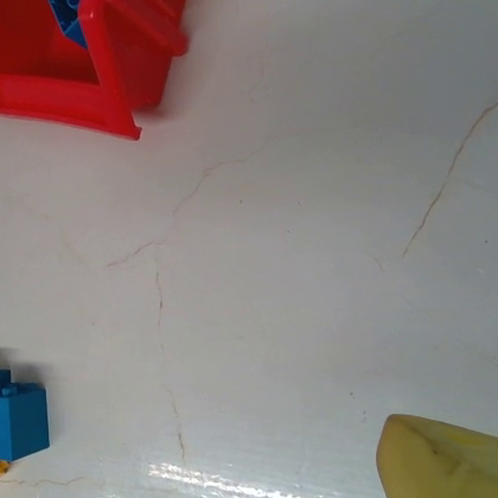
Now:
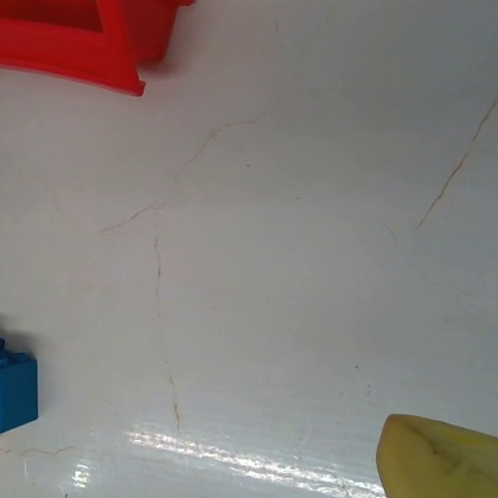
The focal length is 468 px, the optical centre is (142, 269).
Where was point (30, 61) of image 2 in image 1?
[37, 111]
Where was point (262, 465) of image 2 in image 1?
[265, 494]
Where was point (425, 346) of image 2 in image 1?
[416, 372]
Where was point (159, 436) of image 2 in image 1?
[165, 466]
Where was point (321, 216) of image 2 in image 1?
[311, 247]
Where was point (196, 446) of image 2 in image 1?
[200, 475]
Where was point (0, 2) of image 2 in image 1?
[10, 60]
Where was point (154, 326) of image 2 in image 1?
[158, 357]
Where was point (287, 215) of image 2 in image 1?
[279, 247]
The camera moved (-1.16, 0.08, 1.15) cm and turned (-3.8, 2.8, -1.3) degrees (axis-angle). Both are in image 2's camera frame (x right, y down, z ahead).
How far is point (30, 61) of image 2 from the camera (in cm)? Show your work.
Match in image 1: (37, 111)
Lens distortion: small
Without the rotation = (37, 111) rotated by (3.8, -2.8, 1.3) degrees = (14, 71)
Disparity in x = 14 - 30 = -16 px
Pixels from centre = 14 - 142 = -128 px
Depth = (focal length * move right - pixels from centre * move ahead) / disparity = (468 * (-1.16) - (-128) * 1.15) / (-16) = (-542.88 - (-147.2)) / (-16) = -395.68 / (-16) = 24.7 cm
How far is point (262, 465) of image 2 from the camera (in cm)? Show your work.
Match in image 1: (265, 494)
Lens distortion: small
Without the rotation = (265, 494) rotated by (3.8, -2.8, 1.3) degrees = (233, 457)
Disparity in x = 233 - 262 = -29 px
Pixels from centre = 233 - 142 = 91 px
Depth = (focal length * move right - pixels from centre * move ahead) / disparity = (468 * (-1.16) - 91 * 1.15) / (-29) = (-542.88 - 104.65) / (-29) = -647.53 / (-29) = 22.3 cm
